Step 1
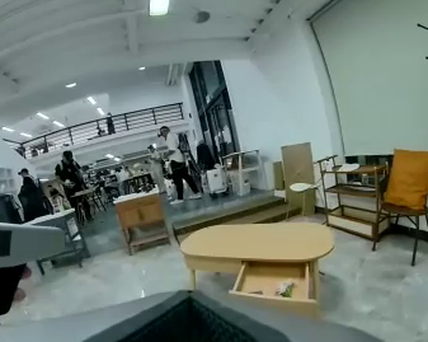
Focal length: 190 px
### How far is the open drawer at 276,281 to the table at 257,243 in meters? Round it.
0.3 m

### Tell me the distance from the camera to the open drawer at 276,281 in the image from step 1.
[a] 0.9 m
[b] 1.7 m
[a] 0.9 m

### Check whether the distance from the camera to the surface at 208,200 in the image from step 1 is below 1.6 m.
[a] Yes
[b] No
[b] No

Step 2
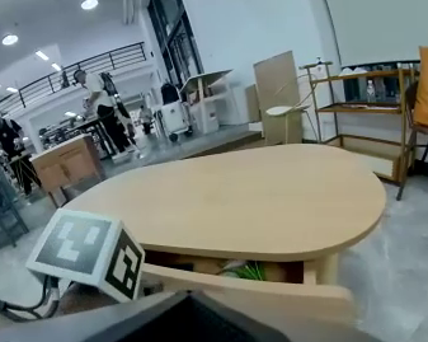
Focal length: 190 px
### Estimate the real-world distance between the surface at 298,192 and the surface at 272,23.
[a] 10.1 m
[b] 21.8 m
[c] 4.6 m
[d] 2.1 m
[d] 2.1 m

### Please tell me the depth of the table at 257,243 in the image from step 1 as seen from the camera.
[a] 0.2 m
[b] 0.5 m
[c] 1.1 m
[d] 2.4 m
[c] 1.1 m

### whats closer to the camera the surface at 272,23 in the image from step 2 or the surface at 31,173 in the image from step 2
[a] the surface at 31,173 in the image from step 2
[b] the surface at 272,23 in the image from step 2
[b] the surface at 272,23 in the image from step 2

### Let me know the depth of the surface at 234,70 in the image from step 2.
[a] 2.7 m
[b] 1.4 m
[a] 2.7 m

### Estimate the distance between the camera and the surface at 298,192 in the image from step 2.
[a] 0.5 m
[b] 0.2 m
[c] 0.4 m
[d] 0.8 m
[c] 0.4 m

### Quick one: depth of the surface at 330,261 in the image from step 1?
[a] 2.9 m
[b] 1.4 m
[b] 1.4 m

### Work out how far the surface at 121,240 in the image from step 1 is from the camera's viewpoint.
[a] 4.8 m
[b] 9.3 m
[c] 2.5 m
[c] 2.5 m

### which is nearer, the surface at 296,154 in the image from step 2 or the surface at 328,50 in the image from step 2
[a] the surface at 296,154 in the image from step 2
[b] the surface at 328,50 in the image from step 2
[a] the surface at 296,154 in the image from step 2

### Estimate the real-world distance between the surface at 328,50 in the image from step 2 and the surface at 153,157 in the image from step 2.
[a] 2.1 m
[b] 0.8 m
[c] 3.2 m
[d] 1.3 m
[a] 2.1 m

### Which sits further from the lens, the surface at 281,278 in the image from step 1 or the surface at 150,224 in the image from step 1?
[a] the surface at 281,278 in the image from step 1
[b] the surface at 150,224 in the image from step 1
[b] the surface at 150,224 in the image from step 1

